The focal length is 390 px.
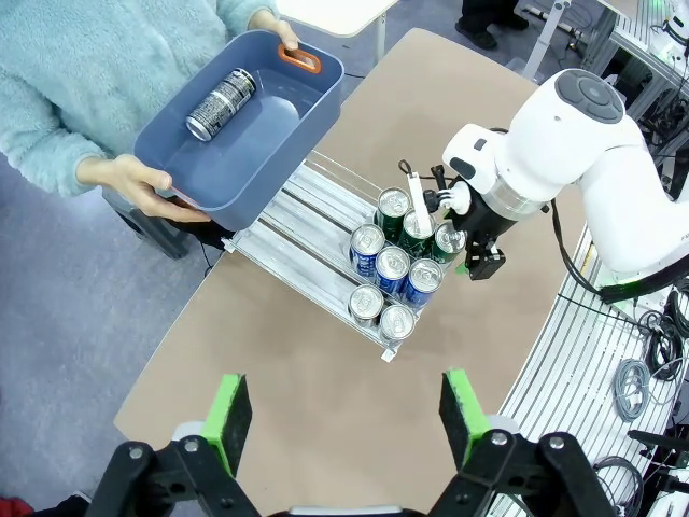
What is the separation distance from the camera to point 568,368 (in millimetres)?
770

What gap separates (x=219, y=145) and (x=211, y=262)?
1.178 m

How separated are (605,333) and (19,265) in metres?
2.686

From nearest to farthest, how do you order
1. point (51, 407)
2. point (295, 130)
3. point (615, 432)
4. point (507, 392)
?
point (295, 130) < point (507, 392) < point (615, 432) < point (51, 407)

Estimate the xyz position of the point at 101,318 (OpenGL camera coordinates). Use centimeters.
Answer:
(-117.4, -27.0, -158.9)

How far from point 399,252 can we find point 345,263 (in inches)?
6.44

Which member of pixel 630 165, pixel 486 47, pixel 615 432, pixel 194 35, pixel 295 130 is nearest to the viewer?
pixel 630 165

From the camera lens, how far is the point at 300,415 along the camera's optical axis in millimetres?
643

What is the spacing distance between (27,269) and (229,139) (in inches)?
77.89

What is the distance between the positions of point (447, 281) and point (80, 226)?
193.2 centimetres

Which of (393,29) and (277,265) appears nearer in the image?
(277,265)

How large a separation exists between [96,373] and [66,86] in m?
1.533

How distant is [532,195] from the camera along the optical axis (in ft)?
1.200

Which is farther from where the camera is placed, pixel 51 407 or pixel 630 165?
pixel 51 407

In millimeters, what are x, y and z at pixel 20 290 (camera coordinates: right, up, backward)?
(-1839, -161, -1631)

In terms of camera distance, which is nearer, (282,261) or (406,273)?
(406,273)

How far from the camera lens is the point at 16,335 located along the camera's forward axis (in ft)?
5.089

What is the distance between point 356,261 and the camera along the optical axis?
0.615 metres

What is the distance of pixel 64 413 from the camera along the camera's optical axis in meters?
1.437

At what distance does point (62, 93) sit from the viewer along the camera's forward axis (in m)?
0.438

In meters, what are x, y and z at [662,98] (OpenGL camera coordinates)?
(1.791, 0.925, -1.522)

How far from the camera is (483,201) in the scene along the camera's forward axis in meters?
0.417

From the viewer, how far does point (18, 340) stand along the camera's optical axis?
1543mm
